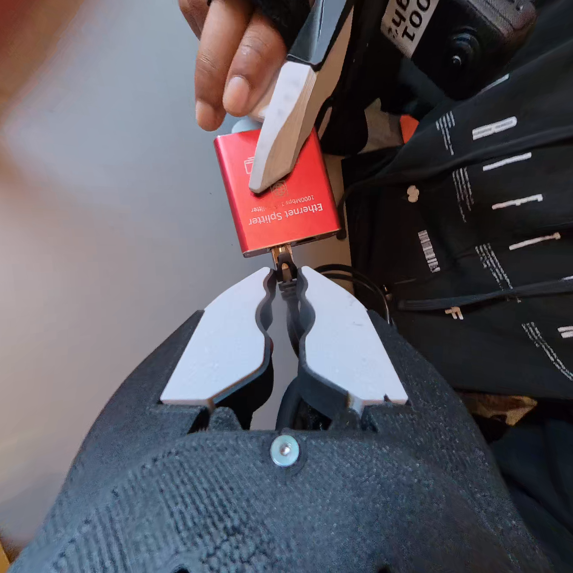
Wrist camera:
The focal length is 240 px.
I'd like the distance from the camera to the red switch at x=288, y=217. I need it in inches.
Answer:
5.0 inches
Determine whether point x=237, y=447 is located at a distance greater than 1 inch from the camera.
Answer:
yep
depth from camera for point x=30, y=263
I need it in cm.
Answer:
15.7 centimeters
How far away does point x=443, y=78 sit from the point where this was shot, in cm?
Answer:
15.6 centimeters
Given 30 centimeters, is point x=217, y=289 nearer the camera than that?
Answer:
yep
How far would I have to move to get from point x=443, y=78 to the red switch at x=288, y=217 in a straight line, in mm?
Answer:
143 millimeters
